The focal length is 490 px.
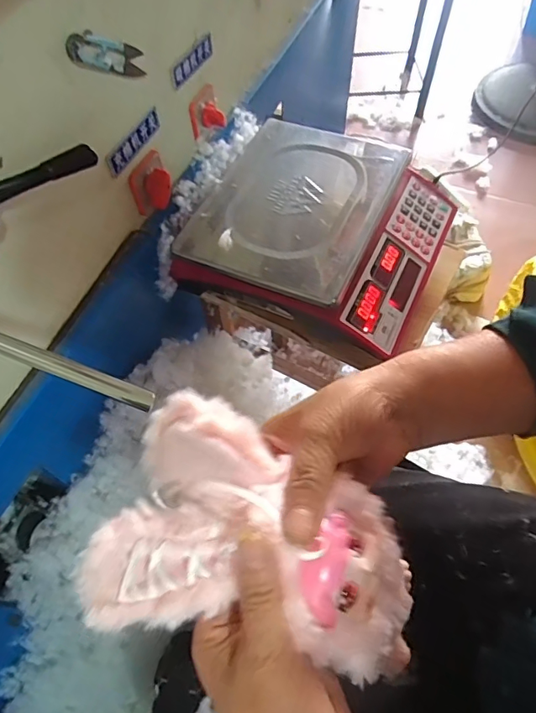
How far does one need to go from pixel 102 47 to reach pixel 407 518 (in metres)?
0.51

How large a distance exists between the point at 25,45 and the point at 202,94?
0.32 metres

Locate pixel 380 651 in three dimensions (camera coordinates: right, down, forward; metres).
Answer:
(0.056, 0.146, 0.241)

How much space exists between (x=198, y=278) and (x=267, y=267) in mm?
105

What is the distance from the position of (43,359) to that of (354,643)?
23.4 cm

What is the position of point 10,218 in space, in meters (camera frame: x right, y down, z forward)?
(-0.226, -0.121, 0.426)

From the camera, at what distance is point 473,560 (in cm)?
39.0

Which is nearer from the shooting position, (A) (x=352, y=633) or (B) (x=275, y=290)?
(A) (x=352, y=633)

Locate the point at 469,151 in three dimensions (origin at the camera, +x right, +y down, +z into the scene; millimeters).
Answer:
(626, -639, 1512)

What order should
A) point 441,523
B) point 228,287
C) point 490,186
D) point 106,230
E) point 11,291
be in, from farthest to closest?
point 490,186 > point 228,287 > point 106,230 > point 11,291 > point 441,523

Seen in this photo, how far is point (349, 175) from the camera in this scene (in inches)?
26.22

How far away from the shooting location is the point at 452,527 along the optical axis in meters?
0.40

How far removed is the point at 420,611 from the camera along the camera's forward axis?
1.287 feet

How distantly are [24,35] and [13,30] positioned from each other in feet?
0.04

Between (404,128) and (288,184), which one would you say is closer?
(288,184)

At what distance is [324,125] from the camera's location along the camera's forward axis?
1660mm

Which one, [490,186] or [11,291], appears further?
[490,186]

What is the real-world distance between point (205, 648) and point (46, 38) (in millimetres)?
463

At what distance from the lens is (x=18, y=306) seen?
471 mm

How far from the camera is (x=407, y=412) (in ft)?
0.92

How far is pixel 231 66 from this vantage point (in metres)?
0.69

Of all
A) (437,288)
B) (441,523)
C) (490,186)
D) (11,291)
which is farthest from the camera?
(490,186)

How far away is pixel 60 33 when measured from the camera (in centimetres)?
41.2
